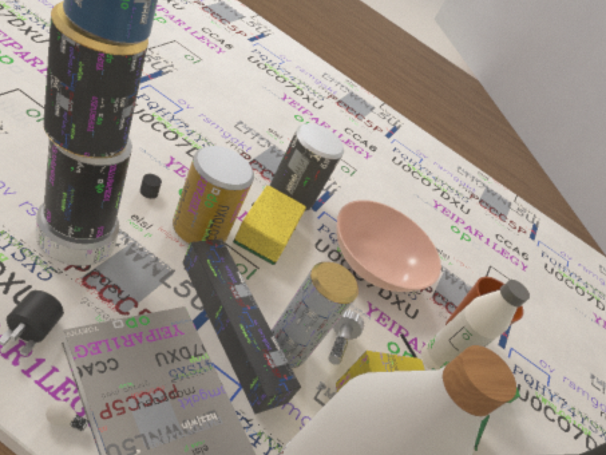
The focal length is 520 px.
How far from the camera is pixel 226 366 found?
0.549 metres

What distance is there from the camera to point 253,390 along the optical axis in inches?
20.41

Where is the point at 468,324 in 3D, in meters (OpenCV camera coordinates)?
(0.198, 0.117, 0.622)

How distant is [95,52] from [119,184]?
0.145 metres

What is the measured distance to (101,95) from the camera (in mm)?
432

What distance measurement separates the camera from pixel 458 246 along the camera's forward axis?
91.4cm

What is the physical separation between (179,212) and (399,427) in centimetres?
44.6

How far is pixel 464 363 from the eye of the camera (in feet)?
0.788

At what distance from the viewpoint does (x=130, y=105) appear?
0.461 meters

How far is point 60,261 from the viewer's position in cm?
55.0

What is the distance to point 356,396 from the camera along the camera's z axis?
0.283 m

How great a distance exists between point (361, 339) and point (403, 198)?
0.360 m

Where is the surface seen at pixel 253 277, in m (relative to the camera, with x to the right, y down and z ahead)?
(-0.064, 0.065, 0.659)
